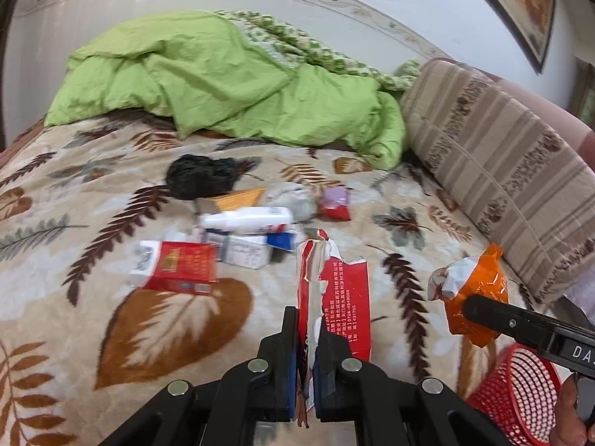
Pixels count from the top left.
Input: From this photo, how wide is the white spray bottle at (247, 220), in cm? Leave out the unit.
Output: 2.9
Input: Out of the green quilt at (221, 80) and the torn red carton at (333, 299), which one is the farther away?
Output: green quilt
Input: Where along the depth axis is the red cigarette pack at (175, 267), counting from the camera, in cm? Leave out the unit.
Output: 22.8
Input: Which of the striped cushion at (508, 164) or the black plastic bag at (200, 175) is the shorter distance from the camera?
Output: black plastic bag
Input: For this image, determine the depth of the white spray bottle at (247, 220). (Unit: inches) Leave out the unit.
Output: 10.4
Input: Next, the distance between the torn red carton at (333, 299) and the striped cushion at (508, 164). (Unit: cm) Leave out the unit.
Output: 65.8
